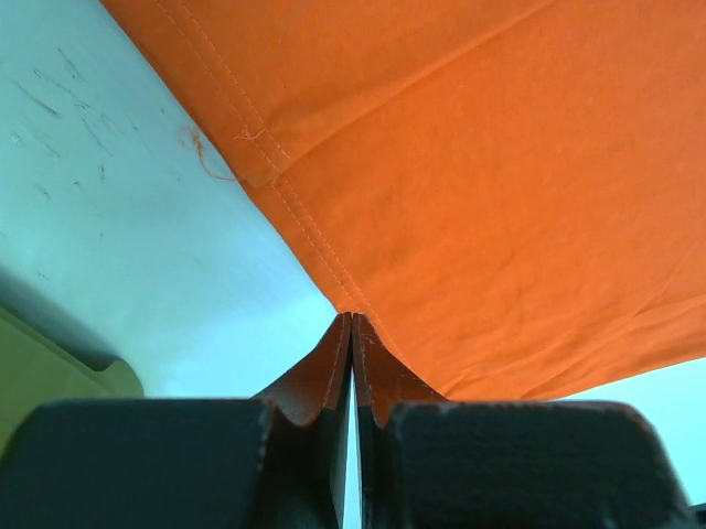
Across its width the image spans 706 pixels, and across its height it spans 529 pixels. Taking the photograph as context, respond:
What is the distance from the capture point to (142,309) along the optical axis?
22.5 centimetres

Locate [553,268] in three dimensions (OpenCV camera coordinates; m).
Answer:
(0.097, -0.005, 0.203)

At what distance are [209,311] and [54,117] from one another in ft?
0.347

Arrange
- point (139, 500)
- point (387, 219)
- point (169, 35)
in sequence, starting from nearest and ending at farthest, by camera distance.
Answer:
point (139, 500), point (169, 35), point (387, 219)

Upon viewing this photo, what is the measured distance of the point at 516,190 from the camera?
18.0cm

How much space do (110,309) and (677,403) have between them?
0.334m

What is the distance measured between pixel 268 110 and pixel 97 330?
15.3cm

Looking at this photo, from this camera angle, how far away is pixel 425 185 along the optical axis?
0.180 metres

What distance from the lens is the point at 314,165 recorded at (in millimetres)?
176

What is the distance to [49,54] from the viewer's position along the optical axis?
0.155 meters

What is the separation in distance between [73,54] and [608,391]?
30.9cm

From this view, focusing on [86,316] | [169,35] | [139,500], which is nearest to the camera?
[139,500]

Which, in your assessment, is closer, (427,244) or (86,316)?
(427,244)

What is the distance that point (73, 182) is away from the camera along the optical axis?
0.603 feet

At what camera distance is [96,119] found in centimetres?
16.8

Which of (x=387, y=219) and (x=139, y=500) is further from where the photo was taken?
(x=387, y=219)

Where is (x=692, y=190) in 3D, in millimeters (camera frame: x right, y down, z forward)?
(145, -37, 179)

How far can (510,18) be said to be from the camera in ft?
0.469

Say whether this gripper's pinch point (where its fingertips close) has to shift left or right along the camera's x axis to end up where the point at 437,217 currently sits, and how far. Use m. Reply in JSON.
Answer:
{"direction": "right", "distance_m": 0.041}

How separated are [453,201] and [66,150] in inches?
6.20

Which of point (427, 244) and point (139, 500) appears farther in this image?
point (427, 244)

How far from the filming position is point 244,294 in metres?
0.220

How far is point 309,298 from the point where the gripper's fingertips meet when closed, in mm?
73

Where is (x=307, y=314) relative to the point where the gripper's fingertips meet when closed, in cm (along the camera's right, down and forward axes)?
(-1.8, 0.1, 7.8)

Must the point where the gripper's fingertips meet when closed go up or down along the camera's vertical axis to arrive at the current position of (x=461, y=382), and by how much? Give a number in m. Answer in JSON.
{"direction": "down", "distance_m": 0.042}

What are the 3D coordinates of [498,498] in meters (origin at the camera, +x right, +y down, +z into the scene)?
(0.011, 0.016, 0.031)

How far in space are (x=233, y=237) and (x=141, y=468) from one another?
0.173 m
